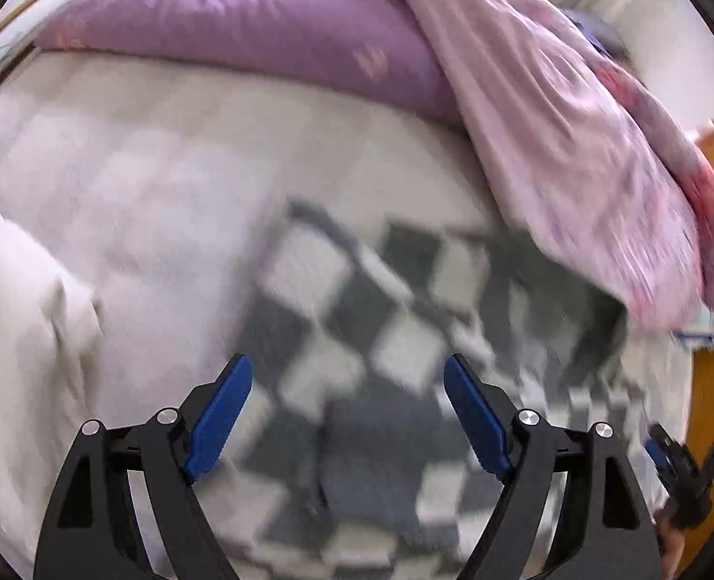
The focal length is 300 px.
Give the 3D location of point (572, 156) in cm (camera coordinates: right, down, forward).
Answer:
(26.1, -15.7, 25.2)

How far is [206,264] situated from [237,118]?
147mm

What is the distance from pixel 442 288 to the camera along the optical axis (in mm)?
230

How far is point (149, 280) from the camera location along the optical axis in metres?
0.165

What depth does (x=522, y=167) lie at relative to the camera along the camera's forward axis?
0.253 meters

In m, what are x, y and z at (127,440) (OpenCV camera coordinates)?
(-0.066, 0.045, 0.056)

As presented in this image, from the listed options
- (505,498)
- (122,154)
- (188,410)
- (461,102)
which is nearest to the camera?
(505,498)

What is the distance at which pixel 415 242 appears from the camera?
23.6cm

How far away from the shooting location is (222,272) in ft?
0.639

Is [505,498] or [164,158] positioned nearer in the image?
[505,498]

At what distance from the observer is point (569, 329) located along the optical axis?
277 millimetres

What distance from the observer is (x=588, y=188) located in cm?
26.2

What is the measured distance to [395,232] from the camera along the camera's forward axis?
235 millimetres

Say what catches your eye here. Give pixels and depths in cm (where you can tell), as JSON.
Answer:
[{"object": "bed", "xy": [131, 163], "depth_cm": 18.5}, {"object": "grey-and-white checkered fleece garment", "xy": [371, 355]}]

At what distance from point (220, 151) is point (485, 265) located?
0.854 feet

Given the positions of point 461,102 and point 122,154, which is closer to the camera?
point 122,154

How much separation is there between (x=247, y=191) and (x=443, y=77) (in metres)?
0.221

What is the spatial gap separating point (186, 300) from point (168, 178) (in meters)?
0.107
